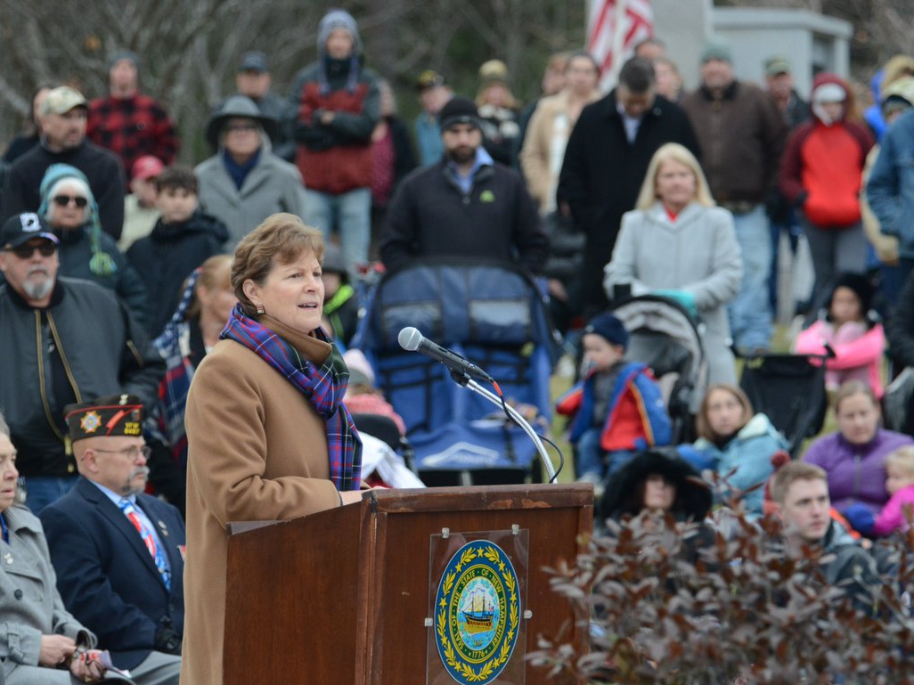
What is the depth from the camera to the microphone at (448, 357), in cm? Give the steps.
Opposite edges: (402, 329), (490, 383)
Real size across the view ≈ 26.1 cm
Size in the image = sqrt((490 - 402)^2 + (383 - 329)^2) = 103 px
Focal length ≈ 2960 px
Depth = focal length * real size / size in the image = 2960 * 26.1 / 103 = 750.1 cm
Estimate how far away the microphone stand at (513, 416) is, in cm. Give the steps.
Opposite edges: (452, 369), (557, 483)
Real size across the view ≈ 39.4 cm
Size in the image = sqrt((557 - 452)^2 + (483 - 369)^2) = 155 px
Depth = focal length * real size / size in the image = 2960 * 39.4 / 155 = 752.4 cm
